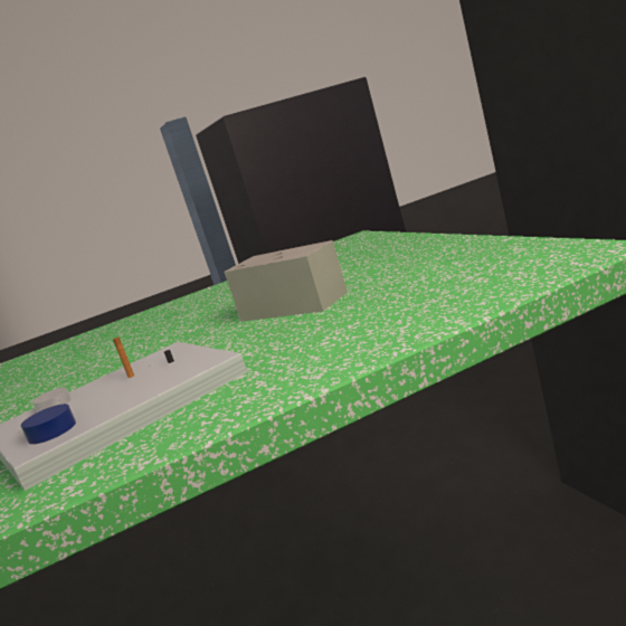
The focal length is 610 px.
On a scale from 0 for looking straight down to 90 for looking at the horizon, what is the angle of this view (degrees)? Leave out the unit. 75
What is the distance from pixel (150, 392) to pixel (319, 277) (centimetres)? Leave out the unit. 21
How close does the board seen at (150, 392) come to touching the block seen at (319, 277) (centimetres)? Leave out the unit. 9
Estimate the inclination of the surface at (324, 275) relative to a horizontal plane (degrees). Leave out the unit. 90
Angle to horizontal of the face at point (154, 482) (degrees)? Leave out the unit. 90
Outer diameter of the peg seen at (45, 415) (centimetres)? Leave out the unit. 3
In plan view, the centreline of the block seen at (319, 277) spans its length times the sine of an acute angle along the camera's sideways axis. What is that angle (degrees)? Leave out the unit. 56
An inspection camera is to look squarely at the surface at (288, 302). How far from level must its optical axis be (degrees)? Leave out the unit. 0
